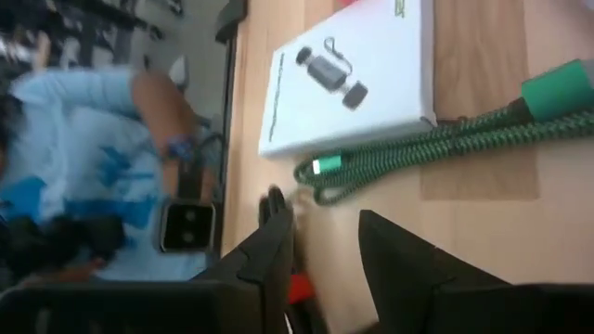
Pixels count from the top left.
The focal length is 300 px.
the surface at column 439, row 125 depth value (millimetres):
136
nearest to cam (the surface at column 389, row 35|the surface at column 325, row 93):
surface at column 389, row 35
the surface at column 259, row 39 range from camera (millimetres):
273
depth of the surface at column 357, row 31 (millimetres):
168
depth to the surface at column 458, row 160 (millimetres):
135
measured depth of the surface at column 316, row 285 (millimetres):
186
measured distance the surface at column 259, row 39 to the surface at column 389, row 35 (millimetres):
156
